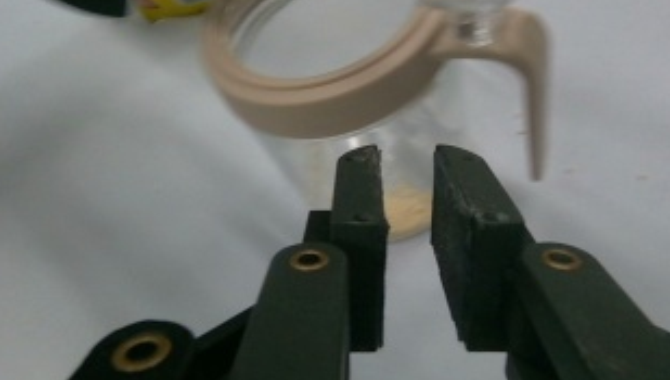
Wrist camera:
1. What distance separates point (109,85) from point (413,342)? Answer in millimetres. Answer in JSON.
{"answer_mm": 259}
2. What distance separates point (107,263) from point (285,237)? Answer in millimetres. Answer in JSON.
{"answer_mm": 95}
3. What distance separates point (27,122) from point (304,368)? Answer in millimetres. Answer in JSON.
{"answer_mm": 345}
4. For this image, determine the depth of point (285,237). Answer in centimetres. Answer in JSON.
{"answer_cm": 21.7}
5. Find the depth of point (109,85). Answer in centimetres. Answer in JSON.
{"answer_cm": 31.7}
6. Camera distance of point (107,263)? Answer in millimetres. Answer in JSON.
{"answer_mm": 243}
